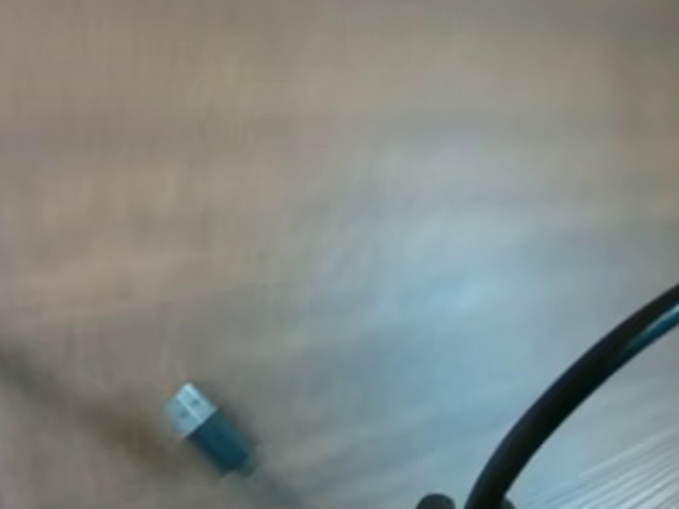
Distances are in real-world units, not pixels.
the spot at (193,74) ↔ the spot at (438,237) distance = 0.114 m
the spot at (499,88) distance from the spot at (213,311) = 0.166 m
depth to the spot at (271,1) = 0.276 m
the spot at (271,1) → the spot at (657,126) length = 0.231 m
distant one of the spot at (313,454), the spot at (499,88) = the spot at (499,88)
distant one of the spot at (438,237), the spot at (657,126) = the spot at (657,126)
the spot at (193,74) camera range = 0.260 m
